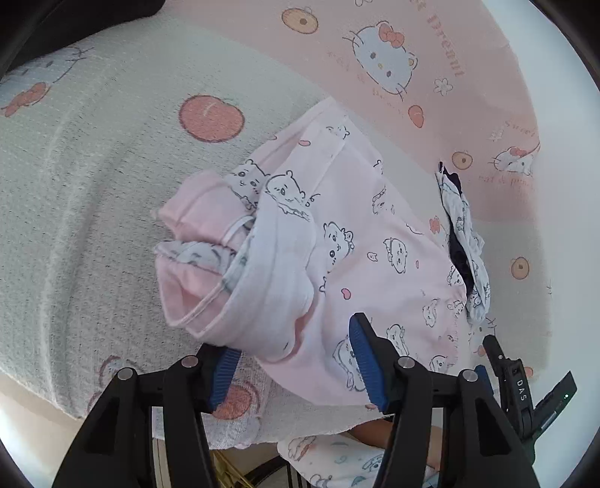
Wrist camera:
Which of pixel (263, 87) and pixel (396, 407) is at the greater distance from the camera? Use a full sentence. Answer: Depth comparison of pixel (263, 87) and pixel (396, 407): the farther is pixel (263, 87).
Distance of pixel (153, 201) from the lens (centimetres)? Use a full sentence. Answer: From where the picture was taken, pixel (153, 201) is about 12.7 cm away.
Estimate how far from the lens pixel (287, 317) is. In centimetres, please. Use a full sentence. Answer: Looking through the camera, pixel (287, 317) is about 10.1 cm away.
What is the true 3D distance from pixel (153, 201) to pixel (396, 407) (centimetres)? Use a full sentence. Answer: A string stretched from pixel (153, 201) to pixel (396, 407) would measure 16.9 cm.
